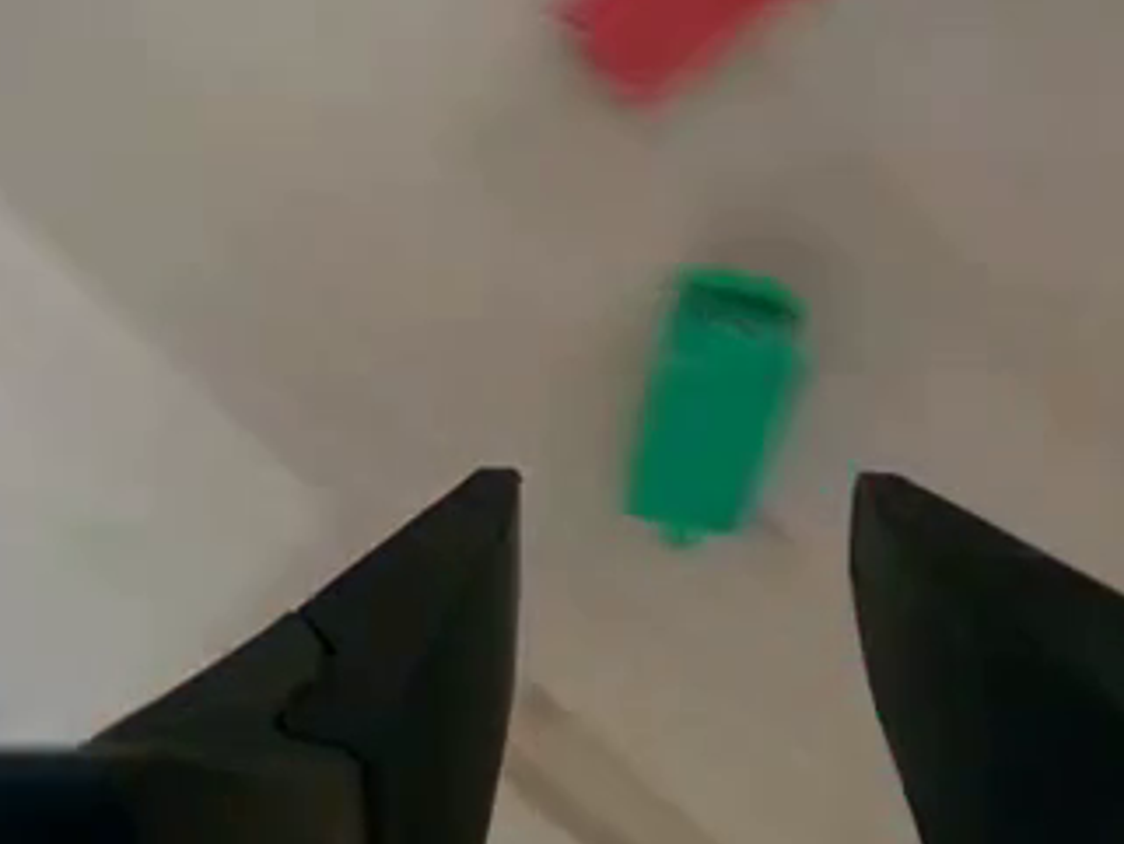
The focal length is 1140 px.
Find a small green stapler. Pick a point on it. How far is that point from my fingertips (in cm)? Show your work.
Where the fingertips would meet: pixel (701, 526), depth: about 10.9 cm
Small green stapler: pixel (709, 404), depth: about 15.3 cm
Forward = object depth - fingertip depth = 15.3 - 10.9 = 4.4 cm
Right of the fingertips: about 0.5 cm
Down from the fingertips: about -0.9 cm
Distance = sqrt(forward^2 + right^2 + down^2) = sqrt(4.4^2 + 0.5^2 + (-0.9)^2) = 4.5 cm
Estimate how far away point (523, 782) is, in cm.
17.7
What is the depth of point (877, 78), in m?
0.154
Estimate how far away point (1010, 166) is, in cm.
15.6
